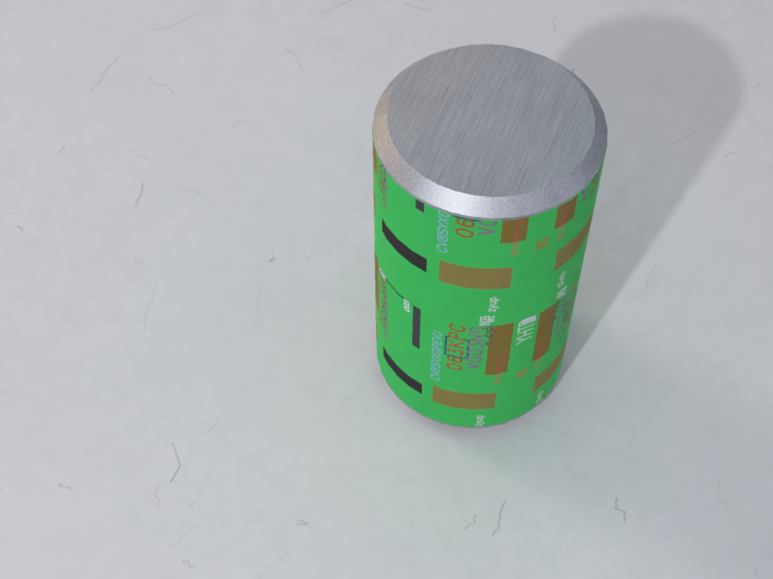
Q: distance camera the can at (481, 228)
A rough figure will do. Tell me briefly.
A: Looks like 13 inches.
Q: how far is the can at (481, 228) from pixel (223, 502) in real life
A rough figure will do. Tell me briefly.
A: It's about 6 inches.
Q: How far away from the viewer does pixel (223, 502) sit? A rough figure will do. Tell me briefly.
A: It's 16 inches away.
